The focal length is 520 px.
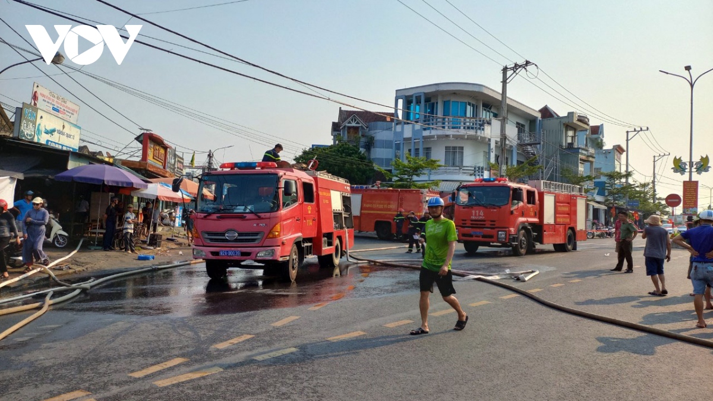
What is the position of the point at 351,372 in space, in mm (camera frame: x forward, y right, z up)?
(5223, -51, -1723)

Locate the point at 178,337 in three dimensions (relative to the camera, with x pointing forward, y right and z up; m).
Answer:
(6.64, -2.26, -1.74)

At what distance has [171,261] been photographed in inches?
656

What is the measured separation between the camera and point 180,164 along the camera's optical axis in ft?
142

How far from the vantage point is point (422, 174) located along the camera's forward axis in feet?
125

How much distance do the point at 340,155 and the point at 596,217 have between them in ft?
111

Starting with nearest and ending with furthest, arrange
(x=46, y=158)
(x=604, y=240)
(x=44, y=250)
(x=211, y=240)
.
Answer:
(x=211, y=240) < (x=44, y=250) < (x=46, y=158) < (x=604, y=240)

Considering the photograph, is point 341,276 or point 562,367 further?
point 341,276

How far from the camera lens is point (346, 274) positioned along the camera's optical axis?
13.7m

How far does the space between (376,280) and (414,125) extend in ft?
108

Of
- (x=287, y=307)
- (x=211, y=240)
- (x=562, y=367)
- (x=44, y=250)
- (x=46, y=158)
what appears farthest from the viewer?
(x=46, y=158)

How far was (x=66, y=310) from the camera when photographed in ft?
27.6

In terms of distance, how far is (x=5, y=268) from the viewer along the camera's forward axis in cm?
1163

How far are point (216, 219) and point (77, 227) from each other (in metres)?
12.7

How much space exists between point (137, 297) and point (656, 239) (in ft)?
33.4

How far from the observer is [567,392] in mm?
4781

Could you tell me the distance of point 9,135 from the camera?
1838 cm

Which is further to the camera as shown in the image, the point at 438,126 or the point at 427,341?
the point at 438,126

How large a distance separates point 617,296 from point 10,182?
607 inches

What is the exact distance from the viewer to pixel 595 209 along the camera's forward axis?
202 feet

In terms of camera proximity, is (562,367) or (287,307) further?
(287,307)

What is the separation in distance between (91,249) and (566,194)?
18.5 meters

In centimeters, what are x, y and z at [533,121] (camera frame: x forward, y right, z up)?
(5181, 1760, 784)
